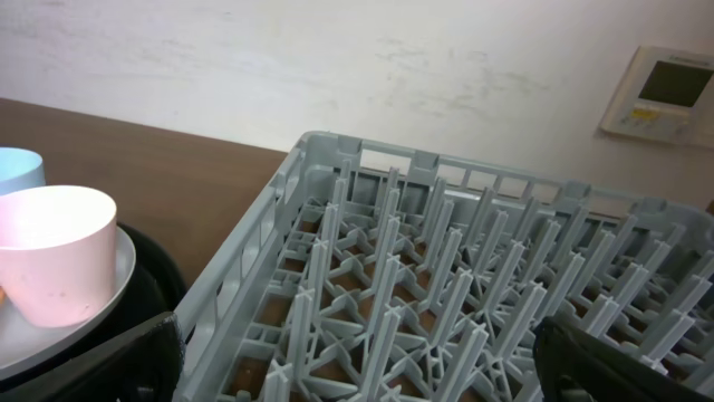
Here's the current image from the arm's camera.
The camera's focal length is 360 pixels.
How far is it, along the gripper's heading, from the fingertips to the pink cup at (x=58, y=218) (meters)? 0.173
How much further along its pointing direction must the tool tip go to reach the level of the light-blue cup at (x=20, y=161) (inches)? 8.1
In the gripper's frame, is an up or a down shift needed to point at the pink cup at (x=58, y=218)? down
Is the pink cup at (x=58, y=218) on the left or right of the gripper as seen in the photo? left
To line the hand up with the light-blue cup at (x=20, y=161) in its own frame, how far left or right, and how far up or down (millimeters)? left: 274 and down: 22
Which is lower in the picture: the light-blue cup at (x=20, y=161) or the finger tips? the finger tips
